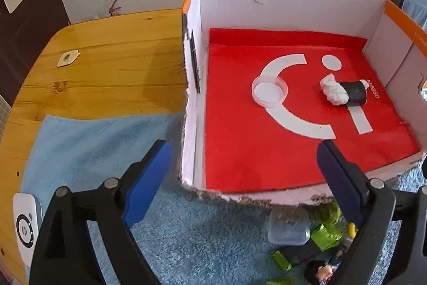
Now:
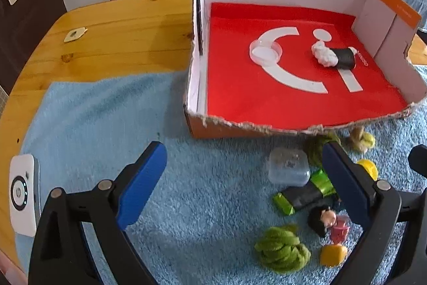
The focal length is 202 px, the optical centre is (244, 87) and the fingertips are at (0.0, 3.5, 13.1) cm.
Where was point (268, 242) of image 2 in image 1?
out of view
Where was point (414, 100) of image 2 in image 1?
[425, 142]
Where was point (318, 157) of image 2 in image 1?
[320, 215]
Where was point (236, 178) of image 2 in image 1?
[235, 235]
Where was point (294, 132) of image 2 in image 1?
[295, 204]
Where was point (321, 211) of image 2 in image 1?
[318, 267]
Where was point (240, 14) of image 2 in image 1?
[242, 40]
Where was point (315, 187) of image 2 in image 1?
[314, 244]
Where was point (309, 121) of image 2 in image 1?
[313, 177]
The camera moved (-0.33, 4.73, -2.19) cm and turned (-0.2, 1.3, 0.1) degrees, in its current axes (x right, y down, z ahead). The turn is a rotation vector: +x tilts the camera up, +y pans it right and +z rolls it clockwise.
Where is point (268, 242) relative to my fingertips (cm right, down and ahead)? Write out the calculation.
Match in image 1: out of view, so can't triangulate
Depth by eye ≈ 10.8 cm
Right of the camera ≈ 1.7 cm
Down from the camera ≈ 10.7 cm
Offset = (right, down, depth) − fingertips = (1.7, 10.7, 10.8) − (0.0, 3.5, 13.1) = (1.7, 7.2, -2.3) cm
Is that point where the fingertips would close? no
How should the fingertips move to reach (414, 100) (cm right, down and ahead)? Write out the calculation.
Match in image 1: (425, 142)
Lens distortion: too large to triangulate
Depth by eye ≈ 19.8 cm
Right of the camera ≈ 22.8 cm
Down from the camera ≈ 1.9 cm
Offset = (right, down, depth) − fingertips = (22.8, 1.9, 19.8) − (0.0, 3.5, 13.1) = (22.8, -1.6, 6.7) cm
Is that point where the fingertips would close? no
